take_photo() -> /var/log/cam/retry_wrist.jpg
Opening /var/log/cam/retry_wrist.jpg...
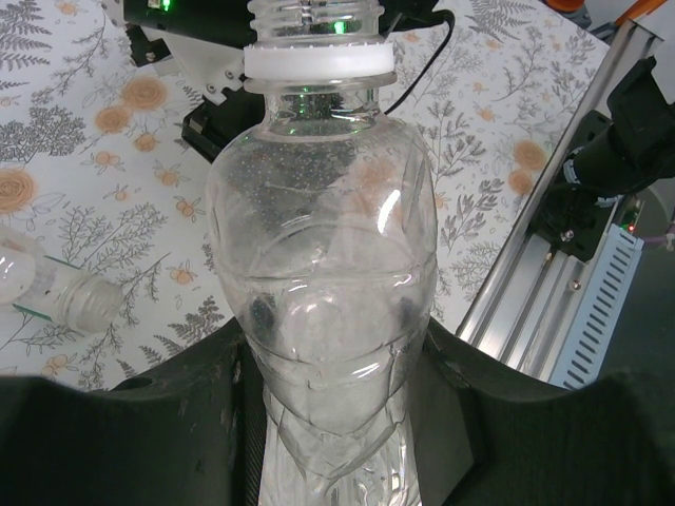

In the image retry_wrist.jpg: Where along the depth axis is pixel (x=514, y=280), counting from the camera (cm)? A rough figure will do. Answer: approx. 40 cm
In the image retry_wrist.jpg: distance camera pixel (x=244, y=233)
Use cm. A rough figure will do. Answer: approx. 8 cm
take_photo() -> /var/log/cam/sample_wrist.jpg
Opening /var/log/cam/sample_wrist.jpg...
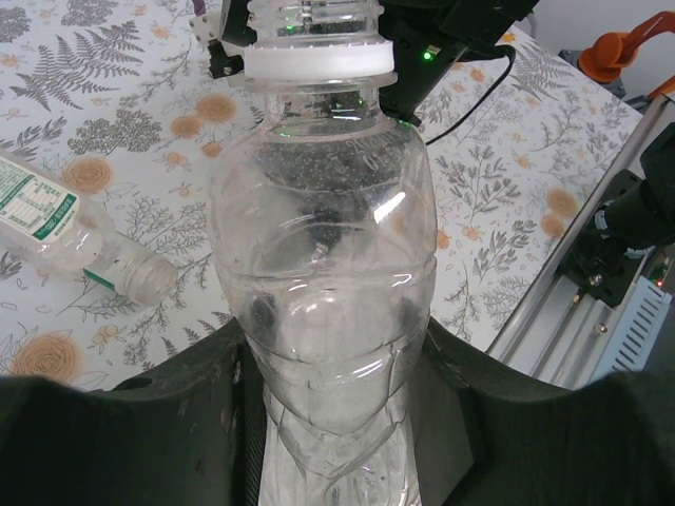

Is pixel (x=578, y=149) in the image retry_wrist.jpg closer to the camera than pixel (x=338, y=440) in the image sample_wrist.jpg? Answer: no
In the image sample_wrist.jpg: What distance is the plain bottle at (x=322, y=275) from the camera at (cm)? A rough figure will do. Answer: approx. 8 cm
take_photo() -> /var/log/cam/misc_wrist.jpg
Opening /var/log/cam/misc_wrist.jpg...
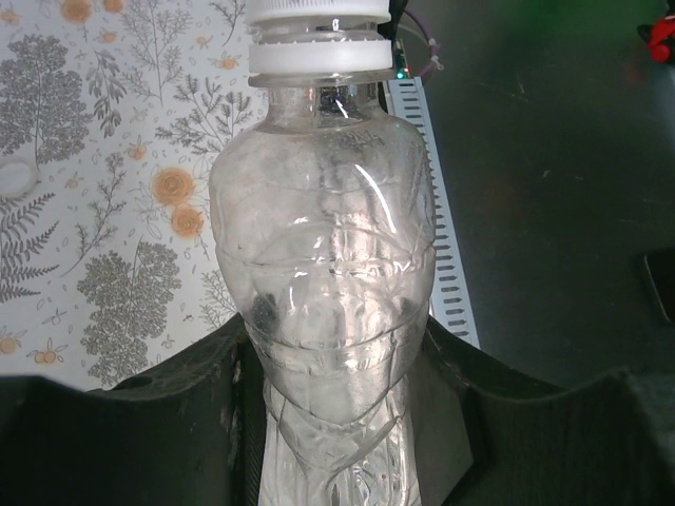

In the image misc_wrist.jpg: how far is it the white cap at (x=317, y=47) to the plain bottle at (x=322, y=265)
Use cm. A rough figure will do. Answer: approx. 4 cm
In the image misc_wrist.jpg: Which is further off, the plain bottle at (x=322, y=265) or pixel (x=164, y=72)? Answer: pixel (x=164, y=72)
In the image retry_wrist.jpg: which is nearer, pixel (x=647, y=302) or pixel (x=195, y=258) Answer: pixel (x=195, y=258)
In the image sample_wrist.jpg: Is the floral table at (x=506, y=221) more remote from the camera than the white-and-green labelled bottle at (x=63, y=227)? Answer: yes
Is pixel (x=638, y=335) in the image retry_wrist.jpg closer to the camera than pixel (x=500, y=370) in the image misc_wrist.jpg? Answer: no
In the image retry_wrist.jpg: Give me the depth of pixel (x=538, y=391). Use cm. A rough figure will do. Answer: approx. 7 cm
